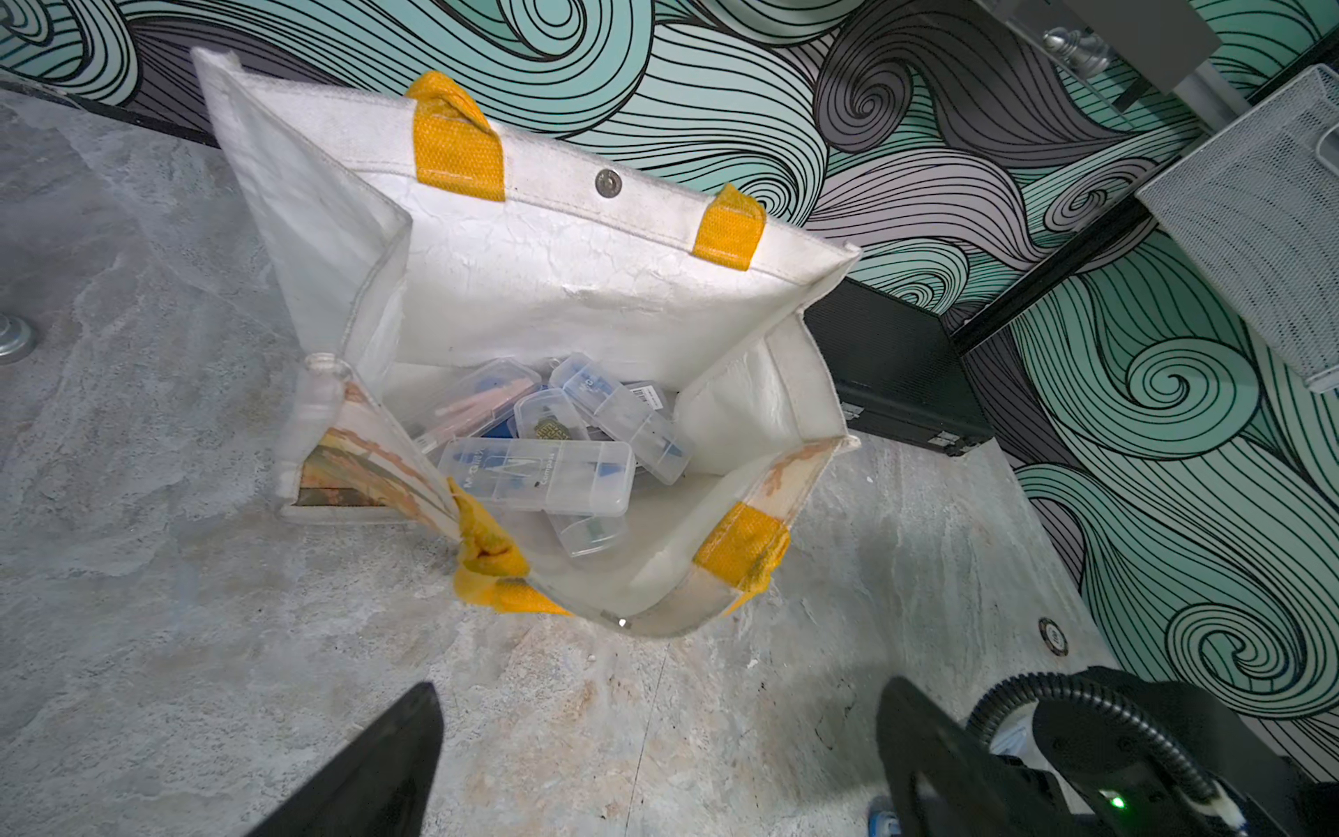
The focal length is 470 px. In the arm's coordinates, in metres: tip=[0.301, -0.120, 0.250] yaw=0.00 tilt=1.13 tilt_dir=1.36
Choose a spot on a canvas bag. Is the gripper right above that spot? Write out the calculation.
Canvas bag: pixel (581, 275)
Where the gripper would land: (497, 756)
Gap right in the image ≈ -0.016 m (measured parallel to the ground, though from here the point appears right of the landing spot)
Gap up in the image ≈ 0.206 m
Image right, in the arm's axes = (cos(yaw), sin(yaw)) = (cos(0.00), sin(0.00)) = (1.000, 0.000)
Image up, in the arm's axes = (-sin(yaw), cos(yaw)) = (0.000, 1.000)
Move = gap right × image right + gap up × image up = -0.016 × (1.000, 0.000) + 0.206 × (0.000, 1.000) = (-0.016, 0.206) m
New position = tip + move = (0.301, -0.120) + (-0.016, 0.206) = (0.285, 0.086) m
Length of the move = √((-0.016)² + 0.206²) = 0.207 m
Lined up (within 0.02 m)? 0.207 ≥ 0.02, so no
